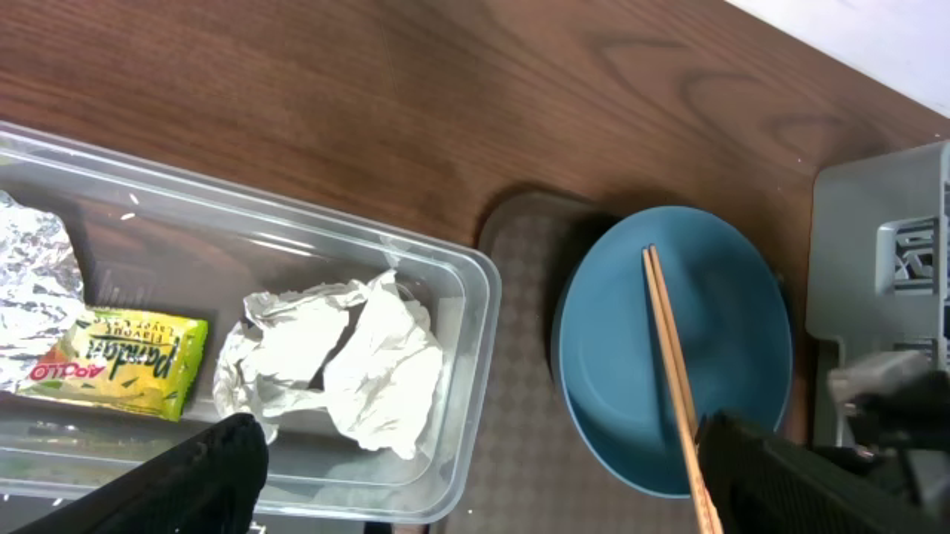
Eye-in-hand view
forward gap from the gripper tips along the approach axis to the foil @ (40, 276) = 15 centimeters
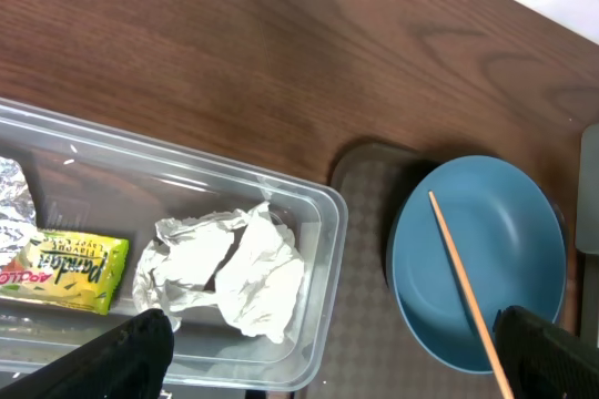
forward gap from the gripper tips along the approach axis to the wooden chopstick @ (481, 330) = 18 centimeters
